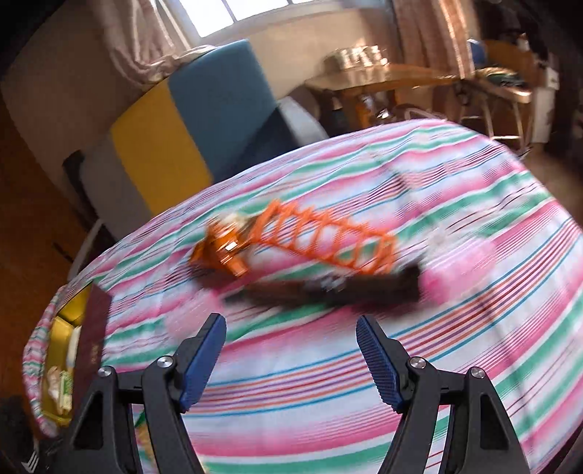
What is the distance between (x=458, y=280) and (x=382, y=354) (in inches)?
5.19

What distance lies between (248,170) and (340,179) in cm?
19.7

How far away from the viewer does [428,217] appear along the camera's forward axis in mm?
208

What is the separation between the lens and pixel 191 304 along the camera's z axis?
201 mm

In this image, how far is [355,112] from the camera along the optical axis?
654 mm

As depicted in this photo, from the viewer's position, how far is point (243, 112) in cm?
78.1

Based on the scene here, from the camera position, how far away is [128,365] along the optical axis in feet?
0.671

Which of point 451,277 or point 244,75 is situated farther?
point 244,75

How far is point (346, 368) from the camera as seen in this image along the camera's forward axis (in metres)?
0.144

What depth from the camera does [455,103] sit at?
797 mm

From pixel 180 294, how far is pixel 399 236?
269 mm

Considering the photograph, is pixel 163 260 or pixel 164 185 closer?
pixel 163 260

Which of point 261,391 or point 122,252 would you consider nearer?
point 261,391

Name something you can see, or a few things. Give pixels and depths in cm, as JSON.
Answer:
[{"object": "wooden side table", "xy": [383, 80], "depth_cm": 57.3}, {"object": "blurred orange clip", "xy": [328, 245], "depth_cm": 23.2}]

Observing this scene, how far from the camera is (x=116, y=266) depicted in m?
0.384

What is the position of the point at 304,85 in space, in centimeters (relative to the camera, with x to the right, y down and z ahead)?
(6.9, -79.3, 98.3)

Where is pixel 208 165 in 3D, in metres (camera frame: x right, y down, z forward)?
(-0.351, -0.308, 0.884)

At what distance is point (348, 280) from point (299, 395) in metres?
0.099
